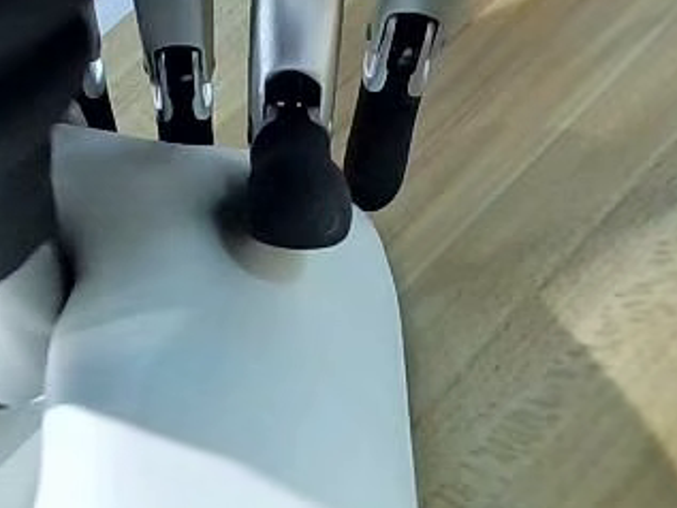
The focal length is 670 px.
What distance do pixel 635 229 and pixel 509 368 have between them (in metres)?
0.03

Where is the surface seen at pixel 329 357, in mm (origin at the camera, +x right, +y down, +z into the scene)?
(-1, 15, 96)

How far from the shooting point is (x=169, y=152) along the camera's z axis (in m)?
0.11

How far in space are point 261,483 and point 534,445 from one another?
41 mm

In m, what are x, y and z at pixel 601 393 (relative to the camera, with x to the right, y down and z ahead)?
(0.035, 0.019, 0.099)

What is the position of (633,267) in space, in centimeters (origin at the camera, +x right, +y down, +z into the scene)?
(4.5, 0.2, 11.2)

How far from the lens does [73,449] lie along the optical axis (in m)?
0.07

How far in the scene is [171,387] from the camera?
83mm

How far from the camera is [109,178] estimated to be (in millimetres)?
103

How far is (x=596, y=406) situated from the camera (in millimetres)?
98

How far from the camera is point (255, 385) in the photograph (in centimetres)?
8.7

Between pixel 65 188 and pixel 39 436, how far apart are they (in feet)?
0.12

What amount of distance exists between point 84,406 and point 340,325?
0.128 feet

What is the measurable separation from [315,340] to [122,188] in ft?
0.12

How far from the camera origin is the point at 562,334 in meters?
0.11

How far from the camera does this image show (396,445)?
9.5 cm

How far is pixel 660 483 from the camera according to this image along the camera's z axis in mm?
86
